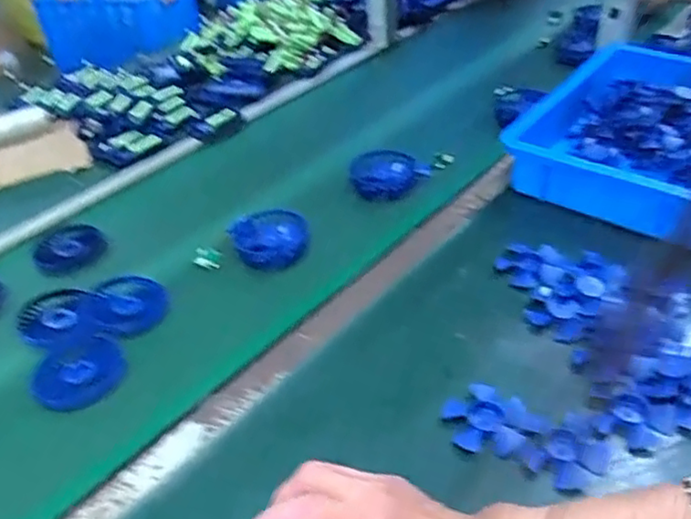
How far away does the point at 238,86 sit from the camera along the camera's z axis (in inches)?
44.48

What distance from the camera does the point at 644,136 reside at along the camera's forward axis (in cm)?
84.7

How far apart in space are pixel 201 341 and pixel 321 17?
0.785 m

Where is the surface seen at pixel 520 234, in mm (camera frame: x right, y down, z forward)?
(207, -30, 767)

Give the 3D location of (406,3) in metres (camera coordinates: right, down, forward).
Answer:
(0.123, -0.513, 1.292)

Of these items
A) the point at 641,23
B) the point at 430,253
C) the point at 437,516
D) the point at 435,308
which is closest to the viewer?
the point at 437,516

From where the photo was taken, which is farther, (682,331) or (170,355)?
(170,355)

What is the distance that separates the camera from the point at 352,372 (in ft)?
1.999

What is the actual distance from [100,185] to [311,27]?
0.529 metres

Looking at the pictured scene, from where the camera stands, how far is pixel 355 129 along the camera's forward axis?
1.033m

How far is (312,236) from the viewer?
2.562ft

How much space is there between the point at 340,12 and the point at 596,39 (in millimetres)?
493

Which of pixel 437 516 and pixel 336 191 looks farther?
pixel 336 191

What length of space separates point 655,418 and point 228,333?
0.430m

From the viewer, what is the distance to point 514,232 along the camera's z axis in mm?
775

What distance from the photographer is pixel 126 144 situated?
95.9 cm

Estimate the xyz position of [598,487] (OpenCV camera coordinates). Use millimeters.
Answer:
(202, 181, 521)

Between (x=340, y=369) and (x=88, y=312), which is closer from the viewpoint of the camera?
(x=340, y=369)

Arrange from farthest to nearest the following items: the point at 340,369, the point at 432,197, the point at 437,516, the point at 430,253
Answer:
1. the point at 432,197
2. the point at 430,253
3. the point at 340,369
4. the point at 437,516

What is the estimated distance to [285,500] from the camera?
1.317 ft

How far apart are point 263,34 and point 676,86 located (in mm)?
726

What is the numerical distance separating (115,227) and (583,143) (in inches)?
24.87

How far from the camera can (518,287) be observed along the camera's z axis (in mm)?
695
